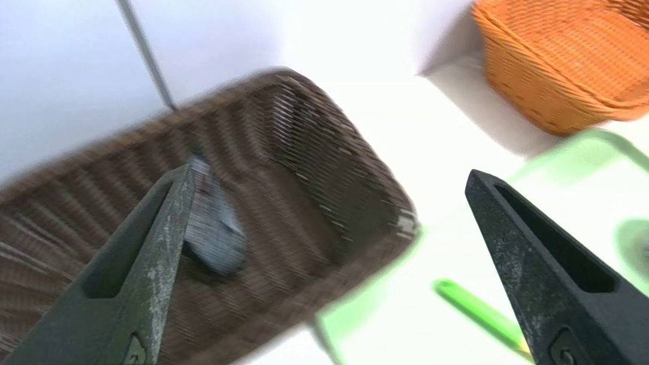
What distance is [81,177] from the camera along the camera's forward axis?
295mm

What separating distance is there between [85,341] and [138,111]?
272mm

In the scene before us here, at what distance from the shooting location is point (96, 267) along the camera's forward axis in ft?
0.255

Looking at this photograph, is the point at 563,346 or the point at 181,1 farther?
the point at 181,1

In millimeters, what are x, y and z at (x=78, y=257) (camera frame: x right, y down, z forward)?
(-226, 69, 337)

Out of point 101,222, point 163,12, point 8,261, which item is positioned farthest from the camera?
point 101,222

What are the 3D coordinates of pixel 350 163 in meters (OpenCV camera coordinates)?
(0.019, -0.014, 0.304)

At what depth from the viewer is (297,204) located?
376 mm

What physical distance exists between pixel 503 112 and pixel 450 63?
93 mm

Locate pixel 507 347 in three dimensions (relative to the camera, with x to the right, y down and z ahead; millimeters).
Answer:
(149, 135, 321)

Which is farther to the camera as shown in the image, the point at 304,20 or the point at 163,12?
the point at 304,20

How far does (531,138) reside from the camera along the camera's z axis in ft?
1.434

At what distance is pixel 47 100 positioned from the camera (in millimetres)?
251

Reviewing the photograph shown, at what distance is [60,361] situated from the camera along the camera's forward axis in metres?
0.059

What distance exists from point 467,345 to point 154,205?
303 mm

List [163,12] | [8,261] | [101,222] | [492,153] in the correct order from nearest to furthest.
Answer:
1. [163,12]
2. [8,261]
3. [101,222]
4. [492,153]

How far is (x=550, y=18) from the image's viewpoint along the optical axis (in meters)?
0.499

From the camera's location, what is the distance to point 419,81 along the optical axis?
0.484 metres

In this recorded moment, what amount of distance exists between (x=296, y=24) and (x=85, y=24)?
0.159 meters

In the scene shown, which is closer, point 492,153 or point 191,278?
point 191,278

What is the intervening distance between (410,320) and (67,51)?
1.065 feet

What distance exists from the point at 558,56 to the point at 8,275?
61.7 centimetres

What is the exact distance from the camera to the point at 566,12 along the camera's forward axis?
508 mm
